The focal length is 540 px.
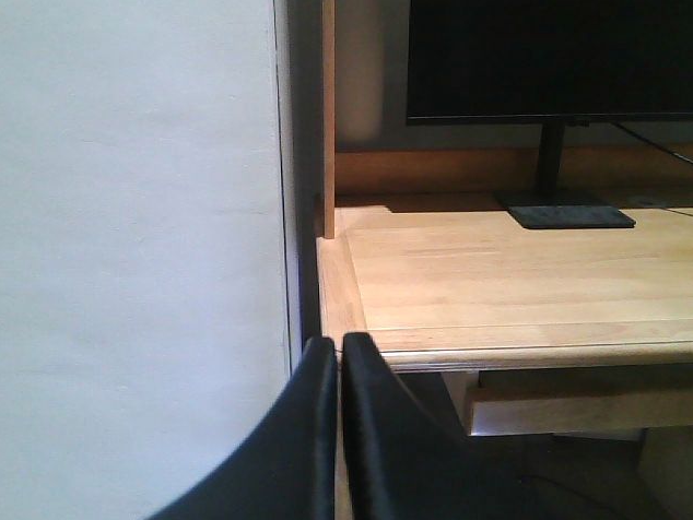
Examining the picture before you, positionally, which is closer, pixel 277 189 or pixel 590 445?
pixel 277 189

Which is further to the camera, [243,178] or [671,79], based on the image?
[671,79]

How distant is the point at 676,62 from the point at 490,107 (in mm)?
284

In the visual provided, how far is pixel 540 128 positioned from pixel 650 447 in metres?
0.66

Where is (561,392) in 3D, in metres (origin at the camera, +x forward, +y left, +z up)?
(0.578, -0.222, -0.137)

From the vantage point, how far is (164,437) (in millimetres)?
918

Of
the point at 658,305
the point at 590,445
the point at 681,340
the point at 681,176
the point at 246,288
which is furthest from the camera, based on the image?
the point at 590,445

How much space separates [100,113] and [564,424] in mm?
672

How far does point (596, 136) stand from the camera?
1.04m

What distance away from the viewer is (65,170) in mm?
730

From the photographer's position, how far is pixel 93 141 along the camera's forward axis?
28.20 inches

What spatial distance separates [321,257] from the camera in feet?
2.43

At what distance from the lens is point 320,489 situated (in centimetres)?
6.6

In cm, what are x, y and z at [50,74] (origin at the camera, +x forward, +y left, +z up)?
(67.8, 37.6, 23.6)

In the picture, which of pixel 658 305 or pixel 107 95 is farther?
pixel 107 95

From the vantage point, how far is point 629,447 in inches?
45.76

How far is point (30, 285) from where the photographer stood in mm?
796

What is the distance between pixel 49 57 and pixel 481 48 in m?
0.58

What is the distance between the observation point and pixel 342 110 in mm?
994

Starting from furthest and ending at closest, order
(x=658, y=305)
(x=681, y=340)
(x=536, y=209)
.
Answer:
(x=536, y=209), (x=658, y=305), (x=681, y=340)

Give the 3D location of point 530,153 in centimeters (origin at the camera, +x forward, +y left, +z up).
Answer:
(100.0, -33.8, 19.6)

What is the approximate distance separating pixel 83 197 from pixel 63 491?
0.54 m

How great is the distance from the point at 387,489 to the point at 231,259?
2.467ft
